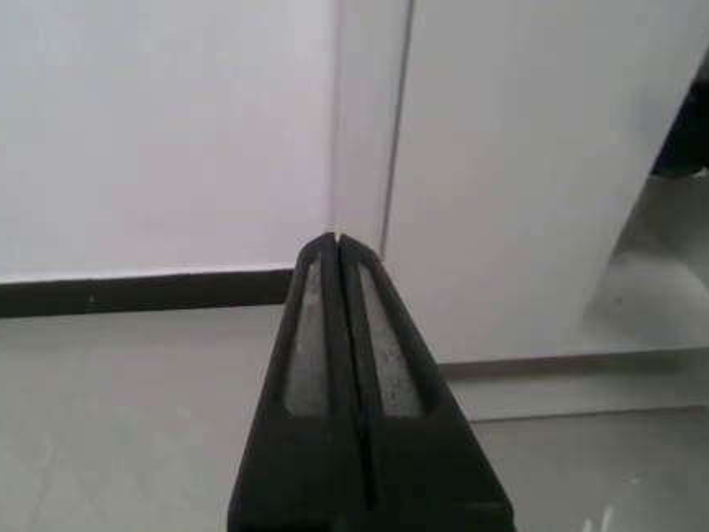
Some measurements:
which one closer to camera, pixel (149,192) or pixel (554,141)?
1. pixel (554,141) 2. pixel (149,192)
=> 1.
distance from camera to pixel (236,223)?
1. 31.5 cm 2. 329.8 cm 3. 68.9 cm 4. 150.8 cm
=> 3.
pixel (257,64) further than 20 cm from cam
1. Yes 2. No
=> 1.
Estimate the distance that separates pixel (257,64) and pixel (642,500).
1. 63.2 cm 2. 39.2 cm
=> 1.
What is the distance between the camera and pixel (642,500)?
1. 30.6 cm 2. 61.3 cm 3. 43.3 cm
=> 2.
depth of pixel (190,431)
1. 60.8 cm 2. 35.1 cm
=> 1.
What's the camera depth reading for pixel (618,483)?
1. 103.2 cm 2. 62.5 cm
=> 2.
